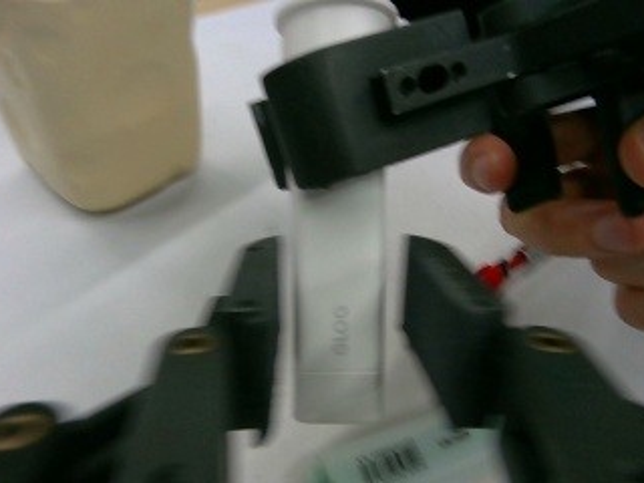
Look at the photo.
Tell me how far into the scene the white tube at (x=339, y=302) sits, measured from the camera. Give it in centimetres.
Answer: Looks like 8.6 cm.
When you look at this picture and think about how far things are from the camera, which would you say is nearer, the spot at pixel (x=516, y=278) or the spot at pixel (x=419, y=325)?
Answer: The spot at pixel (x=419, y=325) is closer.
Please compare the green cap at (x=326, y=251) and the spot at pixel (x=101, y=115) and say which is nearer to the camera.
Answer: I can't tell, because I don't see any green cap.
